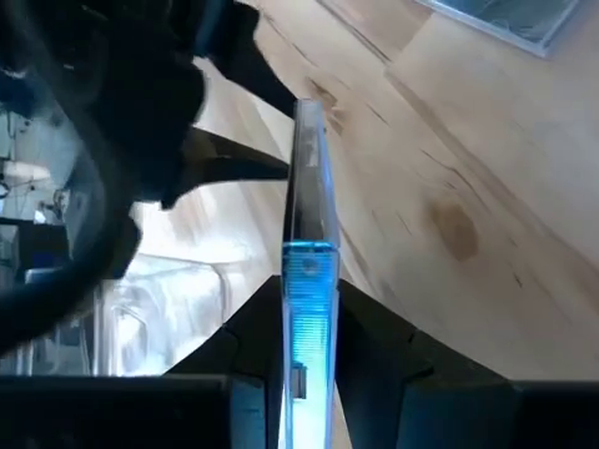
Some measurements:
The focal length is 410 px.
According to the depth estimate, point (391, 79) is 0.233 m from the camera.
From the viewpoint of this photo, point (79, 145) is 0.111 m away.
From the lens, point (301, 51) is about 0.292 m away.
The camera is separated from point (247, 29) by 0.166 m.
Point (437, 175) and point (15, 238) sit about 3.581 m from each other.
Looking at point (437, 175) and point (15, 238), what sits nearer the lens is point (437, 175).
